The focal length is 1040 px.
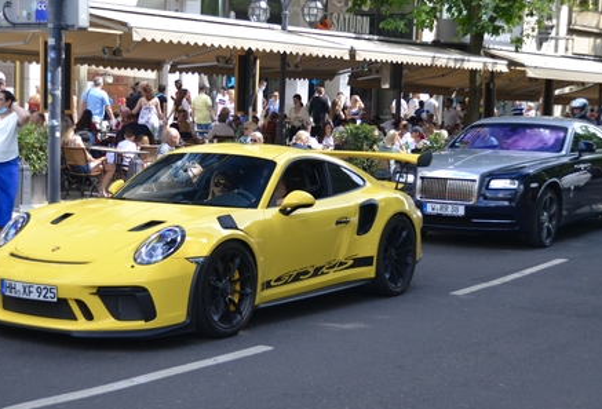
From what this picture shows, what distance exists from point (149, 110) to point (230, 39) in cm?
334

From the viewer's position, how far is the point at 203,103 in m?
23.8

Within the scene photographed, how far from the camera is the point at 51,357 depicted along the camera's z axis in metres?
6.90

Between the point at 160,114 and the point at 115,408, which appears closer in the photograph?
the point at 115,408

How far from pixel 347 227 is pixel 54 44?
15.8 ft

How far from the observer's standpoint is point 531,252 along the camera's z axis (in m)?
13.1

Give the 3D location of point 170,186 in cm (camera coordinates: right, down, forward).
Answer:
(-107, -15, 850)

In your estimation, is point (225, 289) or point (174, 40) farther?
point (174, 40)

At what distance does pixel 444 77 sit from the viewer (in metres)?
28.0

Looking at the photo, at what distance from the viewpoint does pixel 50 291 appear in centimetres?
699

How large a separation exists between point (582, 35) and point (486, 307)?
4190 centimetres

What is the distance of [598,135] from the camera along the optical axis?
612 inches

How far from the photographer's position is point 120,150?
54.2 ft

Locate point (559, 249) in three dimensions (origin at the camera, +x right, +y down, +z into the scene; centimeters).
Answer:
(330, 58, 1341)

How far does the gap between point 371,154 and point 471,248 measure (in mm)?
3345

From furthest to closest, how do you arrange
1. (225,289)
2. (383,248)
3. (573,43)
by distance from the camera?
1. (573,43)
2. (383,248)
3. (225,289)

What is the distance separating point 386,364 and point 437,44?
21.1 m

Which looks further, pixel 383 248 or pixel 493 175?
pixel 493 175

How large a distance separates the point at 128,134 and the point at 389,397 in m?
11.4

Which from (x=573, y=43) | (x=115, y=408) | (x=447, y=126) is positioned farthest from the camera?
(x=573, y=43)

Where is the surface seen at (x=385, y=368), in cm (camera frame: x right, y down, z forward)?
(57, 112, 710)

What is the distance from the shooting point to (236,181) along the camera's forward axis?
840 centimetres

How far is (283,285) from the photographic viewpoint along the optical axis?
27.2 ft
